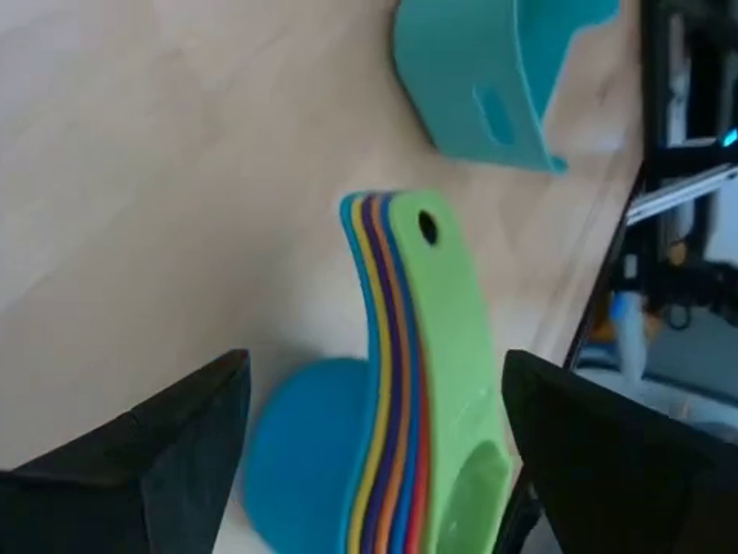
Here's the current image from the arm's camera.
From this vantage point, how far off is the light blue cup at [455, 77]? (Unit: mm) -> 207
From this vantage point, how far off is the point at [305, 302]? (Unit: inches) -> 8
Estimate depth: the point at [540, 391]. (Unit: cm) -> 9
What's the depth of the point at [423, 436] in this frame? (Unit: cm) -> 14
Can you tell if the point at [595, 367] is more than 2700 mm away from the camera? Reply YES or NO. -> NO
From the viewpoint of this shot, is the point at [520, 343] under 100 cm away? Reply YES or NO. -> YES
